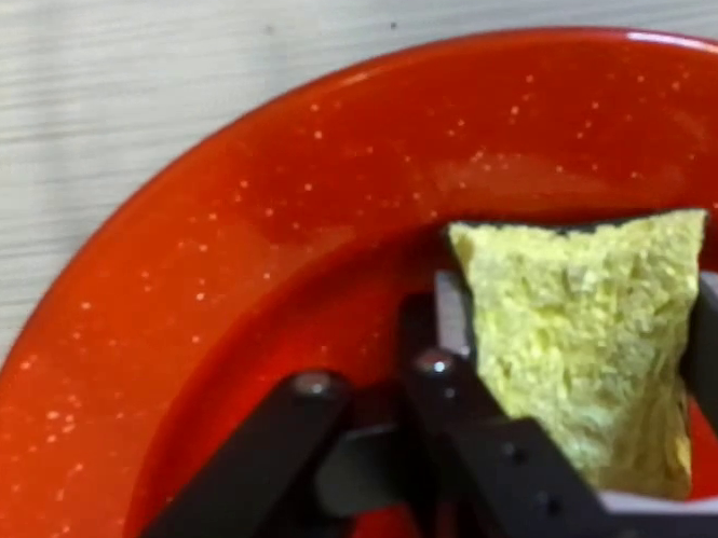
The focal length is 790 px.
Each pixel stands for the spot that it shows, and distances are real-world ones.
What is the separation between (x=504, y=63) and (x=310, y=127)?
0.125ft

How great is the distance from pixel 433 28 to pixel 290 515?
0.105 meters

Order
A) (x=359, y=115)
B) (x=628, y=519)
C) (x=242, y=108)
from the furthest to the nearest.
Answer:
(x=242, y=108) > (x=359, y=115) > (x=628, y=519)

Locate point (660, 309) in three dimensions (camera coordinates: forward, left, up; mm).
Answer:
(150, -59, -8)

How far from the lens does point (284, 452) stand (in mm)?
107

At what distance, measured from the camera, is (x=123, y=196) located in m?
0.179

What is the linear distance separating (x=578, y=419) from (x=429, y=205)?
51 mm

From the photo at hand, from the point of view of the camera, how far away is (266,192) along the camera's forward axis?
15.3 centimetres

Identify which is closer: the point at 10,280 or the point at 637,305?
the point at 637,305

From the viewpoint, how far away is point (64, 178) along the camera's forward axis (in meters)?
0.179

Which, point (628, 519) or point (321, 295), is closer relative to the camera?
point (628, 519)

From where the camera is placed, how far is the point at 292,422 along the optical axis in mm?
113

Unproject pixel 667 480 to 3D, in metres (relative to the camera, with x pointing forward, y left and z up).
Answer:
(0.154, -0.061, -0.042)

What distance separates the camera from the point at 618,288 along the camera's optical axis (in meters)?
0.150

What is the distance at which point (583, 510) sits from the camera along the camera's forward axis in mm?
88

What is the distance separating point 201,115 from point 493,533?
0.116 meters

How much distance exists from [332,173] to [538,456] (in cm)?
7.4

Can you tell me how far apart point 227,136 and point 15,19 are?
0.059m

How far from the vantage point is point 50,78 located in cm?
17.3

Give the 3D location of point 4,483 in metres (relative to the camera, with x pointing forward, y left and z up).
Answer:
(0.176, 0.074, -0.045)

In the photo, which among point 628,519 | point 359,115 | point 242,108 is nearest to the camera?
point 628,519

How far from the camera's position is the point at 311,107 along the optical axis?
0.480 feet

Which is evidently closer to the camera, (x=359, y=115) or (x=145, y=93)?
(x=359, y=115)
